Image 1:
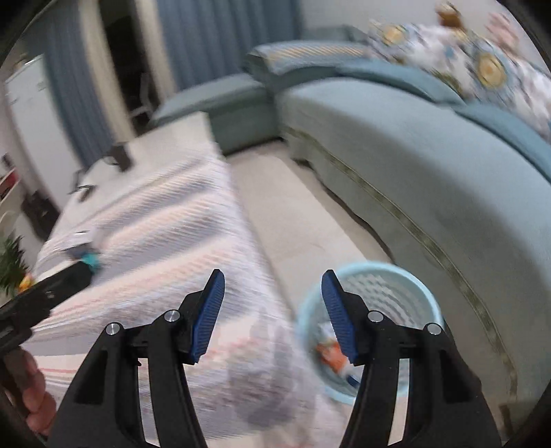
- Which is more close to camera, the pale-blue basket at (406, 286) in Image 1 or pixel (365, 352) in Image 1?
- pixel (365, 352) in Image 1
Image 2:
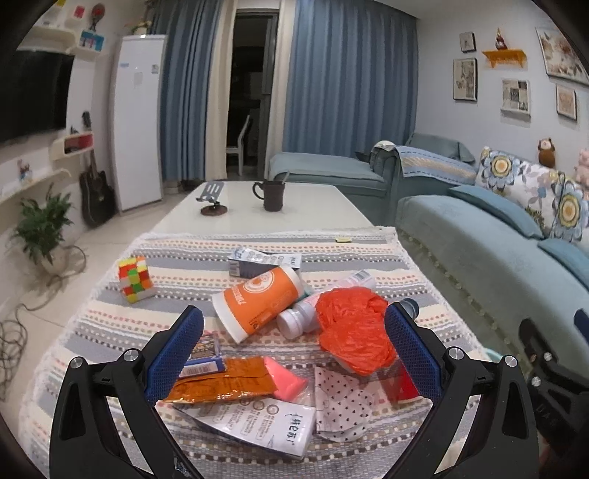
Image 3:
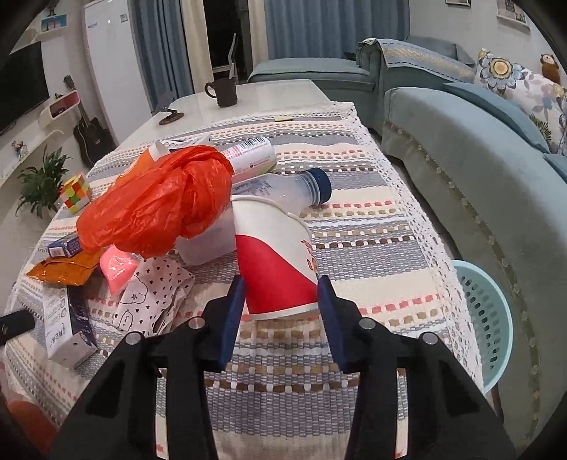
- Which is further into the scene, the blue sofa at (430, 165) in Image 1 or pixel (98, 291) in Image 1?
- the blue sofa at (430, 165) in Image 1
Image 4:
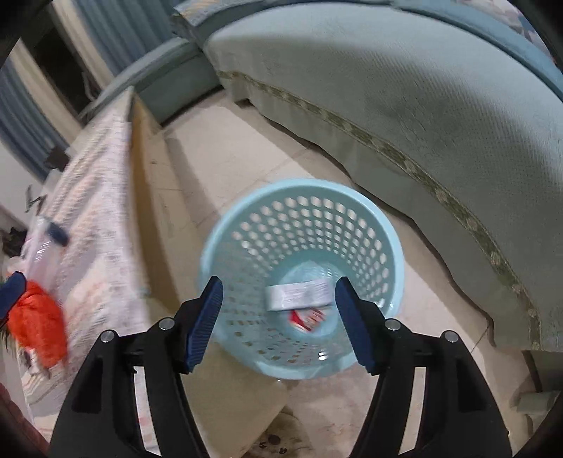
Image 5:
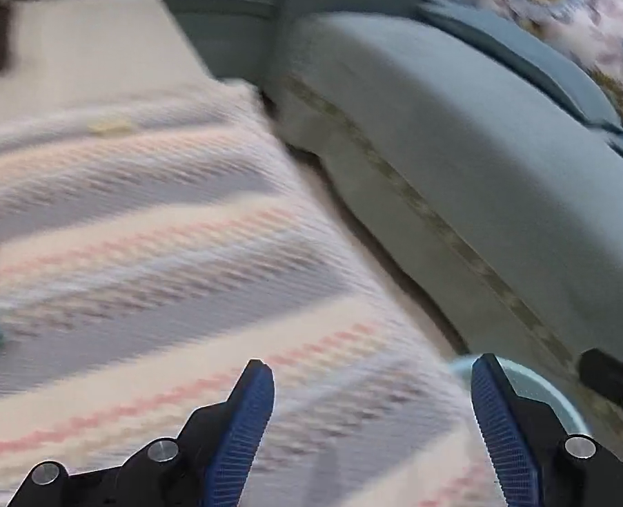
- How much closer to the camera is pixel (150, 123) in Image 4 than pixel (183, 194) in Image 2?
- 140.2 cm
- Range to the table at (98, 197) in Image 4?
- 20.7 cm
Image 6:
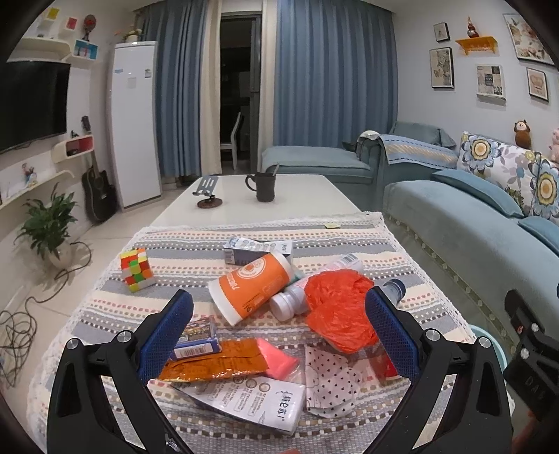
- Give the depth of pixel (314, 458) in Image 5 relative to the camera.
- 21.8 cm
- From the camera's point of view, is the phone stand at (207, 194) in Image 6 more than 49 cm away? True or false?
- true
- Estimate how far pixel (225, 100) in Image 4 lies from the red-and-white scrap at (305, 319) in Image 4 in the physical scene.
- 115.8 cm
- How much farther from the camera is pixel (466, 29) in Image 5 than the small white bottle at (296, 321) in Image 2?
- 72.3 cm
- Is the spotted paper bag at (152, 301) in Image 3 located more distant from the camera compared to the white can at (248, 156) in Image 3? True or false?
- false
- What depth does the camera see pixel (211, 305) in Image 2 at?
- 34.3 cm
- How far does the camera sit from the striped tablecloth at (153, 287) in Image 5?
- 27.4 cm
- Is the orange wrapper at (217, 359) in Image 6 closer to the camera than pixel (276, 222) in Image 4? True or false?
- true
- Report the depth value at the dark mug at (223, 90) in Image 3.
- 56.3 cm
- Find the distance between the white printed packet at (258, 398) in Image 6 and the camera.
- 15.8 cm
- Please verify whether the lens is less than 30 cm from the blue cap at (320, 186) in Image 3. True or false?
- true
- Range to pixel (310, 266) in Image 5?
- 32.4 cm
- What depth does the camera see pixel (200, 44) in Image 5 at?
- 111.6 cm
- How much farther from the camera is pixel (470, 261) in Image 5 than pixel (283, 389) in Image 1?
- 59.0 cm
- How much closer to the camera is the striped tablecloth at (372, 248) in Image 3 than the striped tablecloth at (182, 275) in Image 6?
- 18.7 cm
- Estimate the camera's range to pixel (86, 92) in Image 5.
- 44.3 cm
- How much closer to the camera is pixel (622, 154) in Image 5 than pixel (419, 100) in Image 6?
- 90.1 cm
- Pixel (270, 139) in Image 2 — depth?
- 211.5 cm
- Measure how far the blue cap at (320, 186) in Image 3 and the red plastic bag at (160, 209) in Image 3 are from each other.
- 15.2 cm
